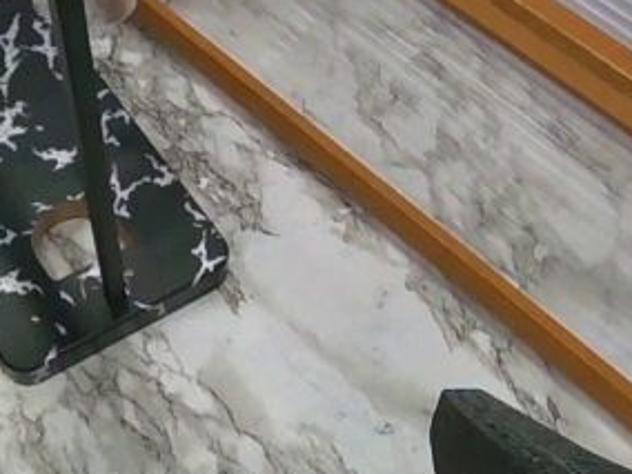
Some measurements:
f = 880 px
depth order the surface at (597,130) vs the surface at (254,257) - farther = surface at (597,130)
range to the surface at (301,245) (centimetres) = 52.1
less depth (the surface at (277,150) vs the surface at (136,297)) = surface at (136,297)
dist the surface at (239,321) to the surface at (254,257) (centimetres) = 4.4
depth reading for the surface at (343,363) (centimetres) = 48.2
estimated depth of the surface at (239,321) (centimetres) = 48.7
